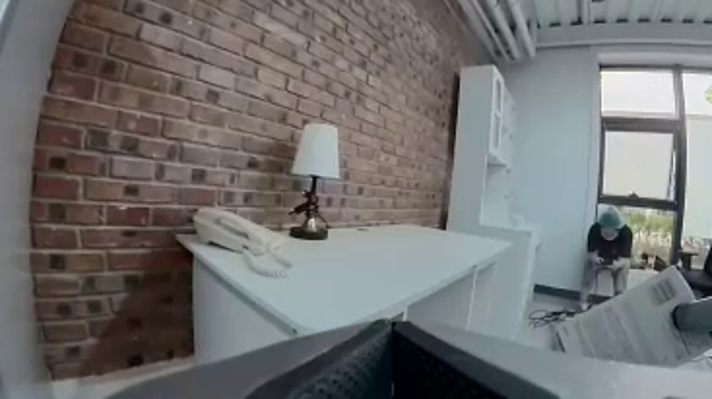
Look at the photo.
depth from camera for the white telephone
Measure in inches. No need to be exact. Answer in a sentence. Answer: The white telephone lies at roughly 25 inches from the camera.
